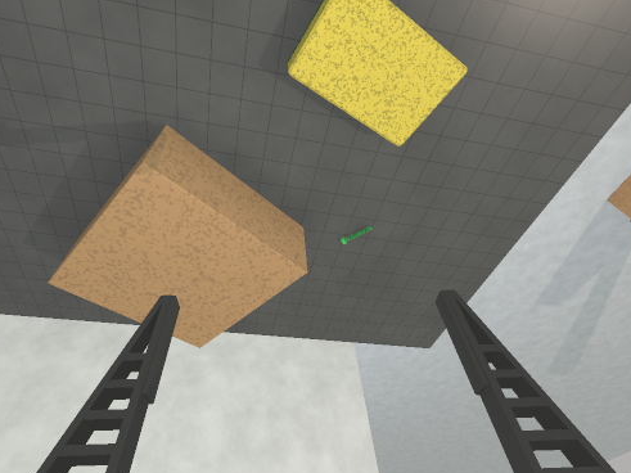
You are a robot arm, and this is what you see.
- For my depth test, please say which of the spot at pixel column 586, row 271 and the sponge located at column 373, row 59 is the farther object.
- the spot at pixel column 586, row 271
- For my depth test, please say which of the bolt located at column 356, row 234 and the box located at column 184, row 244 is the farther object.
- the bolt
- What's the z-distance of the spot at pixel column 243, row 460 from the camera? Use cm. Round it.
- 65 cm
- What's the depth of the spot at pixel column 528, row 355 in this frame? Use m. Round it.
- 2.41 m
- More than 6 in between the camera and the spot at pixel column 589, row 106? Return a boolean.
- true
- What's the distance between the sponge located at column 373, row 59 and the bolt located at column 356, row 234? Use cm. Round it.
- 19 cm
